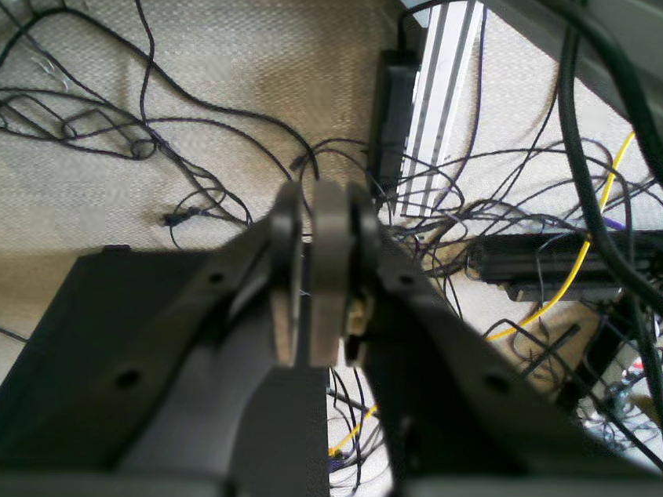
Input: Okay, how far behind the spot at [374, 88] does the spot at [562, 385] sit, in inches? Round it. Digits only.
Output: 21
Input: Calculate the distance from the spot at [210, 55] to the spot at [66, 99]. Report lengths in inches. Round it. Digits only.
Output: 9
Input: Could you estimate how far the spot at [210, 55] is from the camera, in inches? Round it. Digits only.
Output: 22
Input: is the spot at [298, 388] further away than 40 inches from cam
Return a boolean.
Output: False
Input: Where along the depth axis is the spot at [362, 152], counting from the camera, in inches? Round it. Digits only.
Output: 26
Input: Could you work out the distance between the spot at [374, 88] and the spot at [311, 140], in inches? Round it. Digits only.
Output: 5
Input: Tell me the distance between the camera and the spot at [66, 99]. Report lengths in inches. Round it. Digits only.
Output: 24
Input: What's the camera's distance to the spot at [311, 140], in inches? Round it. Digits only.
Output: 26
